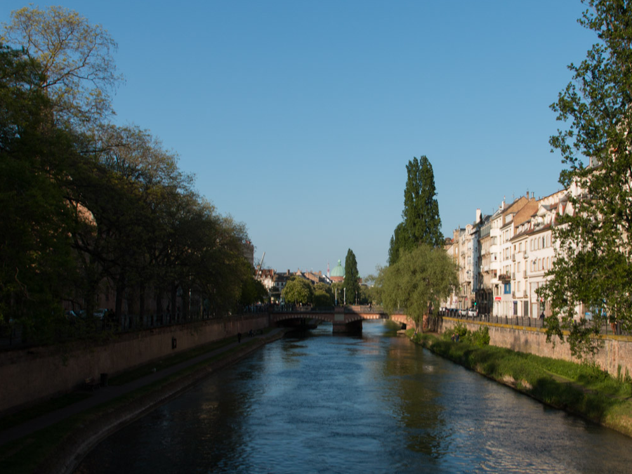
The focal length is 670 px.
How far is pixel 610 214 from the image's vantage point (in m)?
24.0

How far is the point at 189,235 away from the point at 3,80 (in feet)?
87.5

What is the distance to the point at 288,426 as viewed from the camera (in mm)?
30215

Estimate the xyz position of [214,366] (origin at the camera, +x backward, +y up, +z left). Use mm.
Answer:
(-53442, -10261, 7906)

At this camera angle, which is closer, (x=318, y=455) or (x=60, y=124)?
(x=318, y=455)

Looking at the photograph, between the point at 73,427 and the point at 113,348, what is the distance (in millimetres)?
15433

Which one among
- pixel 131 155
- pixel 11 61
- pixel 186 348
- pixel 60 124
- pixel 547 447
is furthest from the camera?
pixel 186 348

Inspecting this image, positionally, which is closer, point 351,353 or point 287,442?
point 287,442

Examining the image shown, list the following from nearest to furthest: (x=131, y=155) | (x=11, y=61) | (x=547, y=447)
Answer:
(x=11, y=61), (x=547, y=447), (x=131, y=155)

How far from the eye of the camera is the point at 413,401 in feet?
120

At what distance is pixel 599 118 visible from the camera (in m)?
25.1

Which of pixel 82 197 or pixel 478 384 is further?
pixel 478 384

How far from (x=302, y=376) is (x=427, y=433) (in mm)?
23065

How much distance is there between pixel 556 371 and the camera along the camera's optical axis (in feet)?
131

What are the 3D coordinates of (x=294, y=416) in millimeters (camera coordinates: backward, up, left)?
(-32828, -8867, 1057)

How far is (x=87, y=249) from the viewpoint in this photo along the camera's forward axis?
118 ft

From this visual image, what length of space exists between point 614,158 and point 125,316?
33.9 metres

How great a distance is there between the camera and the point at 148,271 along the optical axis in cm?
4055

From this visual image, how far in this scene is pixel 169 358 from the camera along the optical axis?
173 ft

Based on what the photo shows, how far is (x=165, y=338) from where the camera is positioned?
53.6m

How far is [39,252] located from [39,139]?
335cm

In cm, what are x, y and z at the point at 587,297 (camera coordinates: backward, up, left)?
(-2399, -227, -1017)

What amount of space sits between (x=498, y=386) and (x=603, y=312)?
15.3 meters
